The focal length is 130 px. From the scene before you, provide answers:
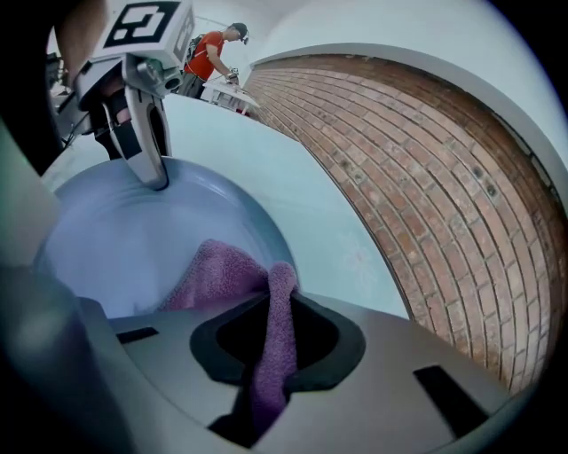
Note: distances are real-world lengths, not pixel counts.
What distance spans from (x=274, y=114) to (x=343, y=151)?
36.94 inches

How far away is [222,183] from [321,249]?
186mm

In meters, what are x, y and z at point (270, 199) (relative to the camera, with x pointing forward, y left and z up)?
(0.232, 0.021, 0.045)

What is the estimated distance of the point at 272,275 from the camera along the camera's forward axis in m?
0.108

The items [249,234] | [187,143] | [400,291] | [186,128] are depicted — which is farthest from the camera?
[400,291]

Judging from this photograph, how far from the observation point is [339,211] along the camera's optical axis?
37.8cm

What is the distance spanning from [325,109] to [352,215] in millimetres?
681

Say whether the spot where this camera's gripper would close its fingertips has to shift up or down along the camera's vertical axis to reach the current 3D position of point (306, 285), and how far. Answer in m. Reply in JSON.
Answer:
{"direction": "down", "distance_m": 0.028}

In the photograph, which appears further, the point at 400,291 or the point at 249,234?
the point at 400,291

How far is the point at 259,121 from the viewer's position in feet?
4.293

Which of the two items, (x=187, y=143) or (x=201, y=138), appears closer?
(x=187, y=143)

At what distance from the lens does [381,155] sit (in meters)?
0.424

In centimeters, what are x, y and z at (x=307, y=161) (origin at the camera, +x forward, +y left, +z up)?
(52.3, -10.5, 26.2)

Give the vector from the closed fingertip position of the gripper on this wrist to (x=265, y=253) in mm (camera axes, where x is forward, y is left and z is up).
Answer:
(43, 12, 20)

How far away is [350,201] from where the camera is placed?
0.515 metres

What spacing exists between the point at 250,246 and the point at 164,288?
100 mm

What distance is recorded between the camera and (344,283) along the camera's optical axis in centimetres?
20.6

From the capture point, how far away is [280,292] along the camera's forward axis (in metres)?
0.097

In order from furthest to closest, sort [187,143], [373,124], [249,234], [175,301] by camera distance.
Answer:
[373,124] > [187,143] > [249,234] > [175,301]

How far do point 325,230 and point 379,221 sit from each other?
1.045ft

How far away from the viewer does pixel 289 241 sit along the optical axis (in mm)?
196

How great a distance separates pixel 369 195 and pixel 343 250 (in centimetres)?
33.8

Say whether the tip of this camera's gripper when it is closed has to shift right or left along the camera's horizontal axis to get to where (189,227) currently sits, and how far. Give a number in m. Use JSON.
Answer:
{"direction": "left", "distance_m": 0.086}

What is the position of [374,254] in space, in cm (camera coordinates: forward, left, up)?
(34.8, -27.3, -8.8)

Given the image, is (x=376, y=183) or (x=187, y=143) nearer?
(x=187, y=143)

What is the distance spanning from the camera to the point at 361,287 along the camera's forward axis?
22.5 cm

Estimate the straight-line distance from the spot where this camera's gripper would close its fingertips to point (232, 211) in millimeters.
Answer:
96
